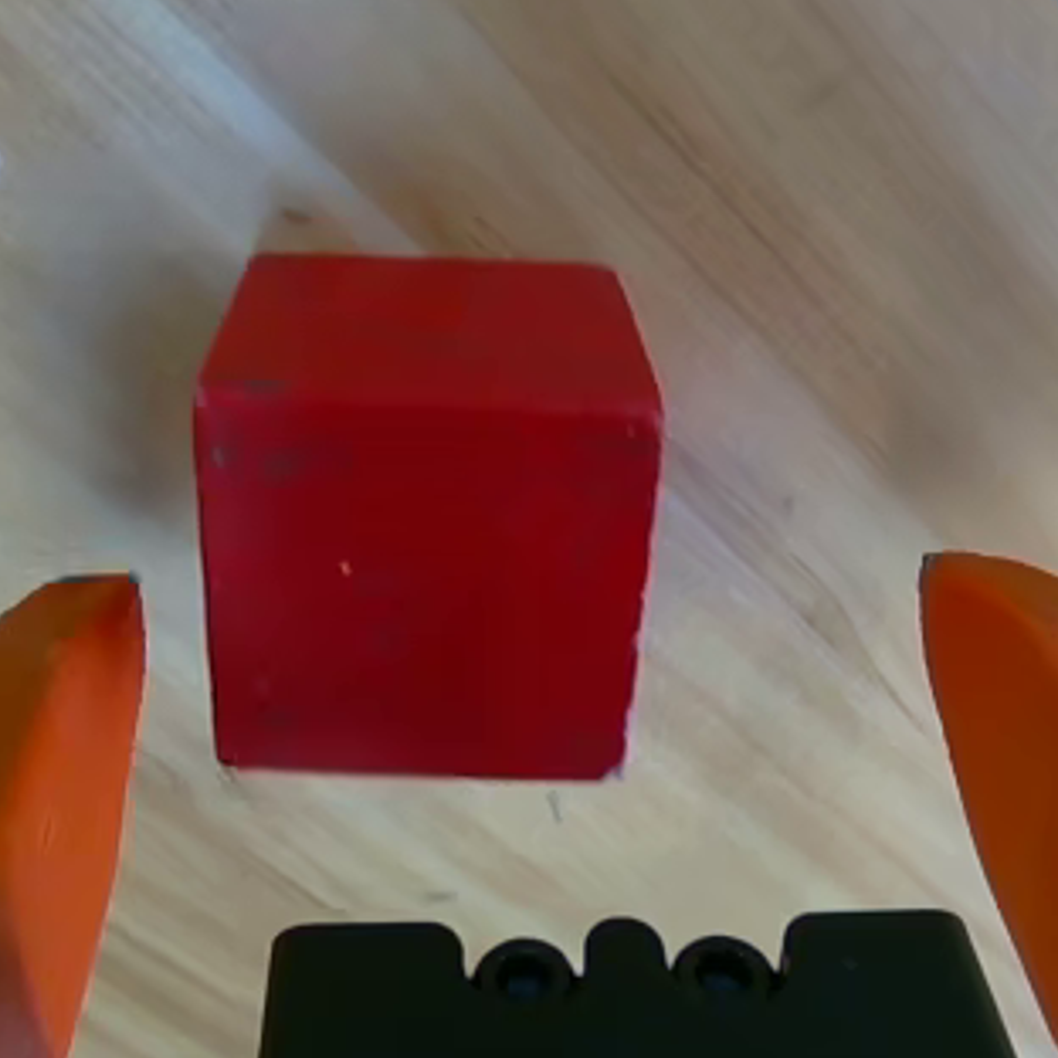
For the red cube, the width is 3.9 cm.
The image puts the red cube at a depth of 11.6 cm.
